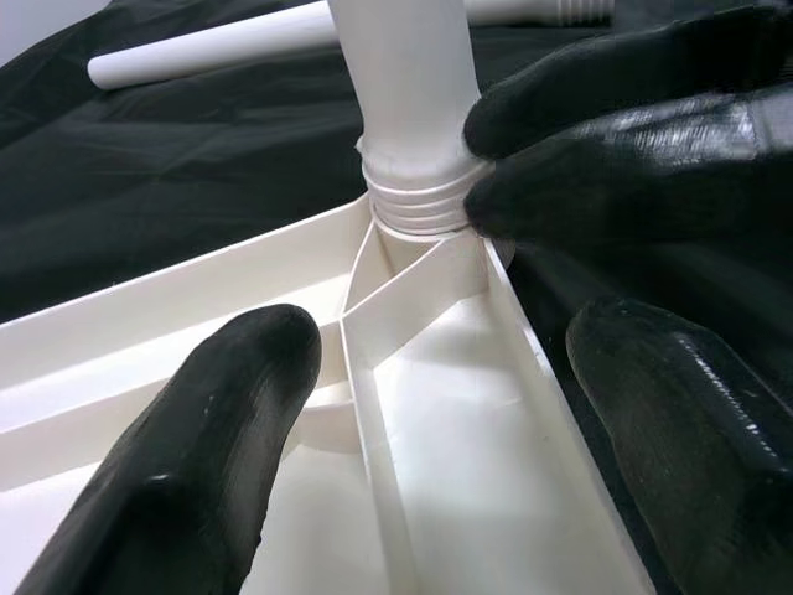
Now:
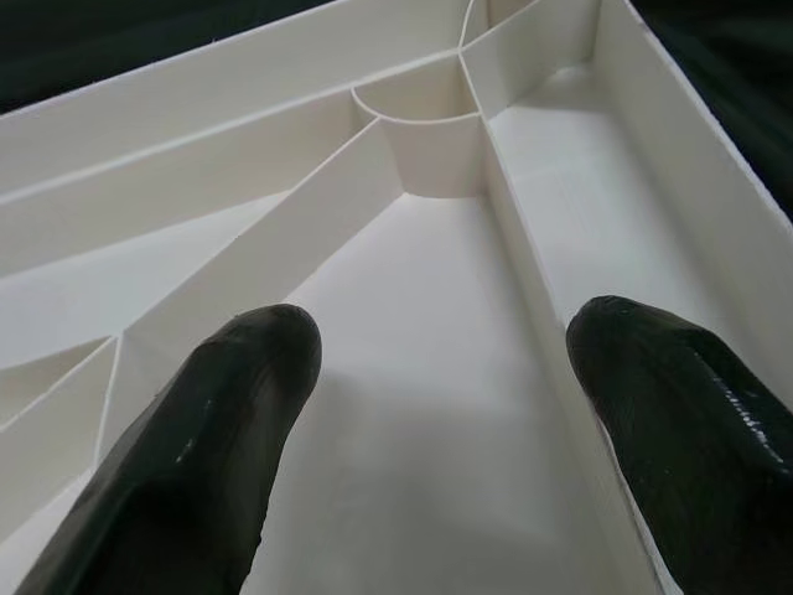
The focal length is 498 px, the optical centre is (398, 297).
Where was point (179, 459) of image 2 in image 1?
on the gripper
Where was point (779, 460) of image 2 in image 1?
on the gripper
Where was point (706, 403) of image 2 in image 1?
on the gripper
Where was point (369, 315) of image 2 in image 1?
hidden
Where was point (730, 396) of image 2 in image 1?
on the gripper
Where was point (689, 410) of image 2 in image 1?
on the gripper
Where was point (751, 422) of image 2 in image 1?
on the gripper
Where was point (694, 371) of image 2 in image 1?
on the gripper
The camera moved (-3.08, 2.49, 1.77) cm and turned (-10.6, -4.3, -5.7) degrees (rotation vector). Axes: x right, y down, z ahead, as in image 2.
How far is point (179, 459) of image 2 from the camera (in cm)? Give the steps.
In image 1: it moves with the camera, so can't triangulate
Depth by eye ≈ 5.6 cm
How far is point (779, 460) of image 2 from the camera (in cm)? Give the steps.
In image 1: it moves with the camera, so can't triangulate
Depth by eye ≈ 5.4 cm
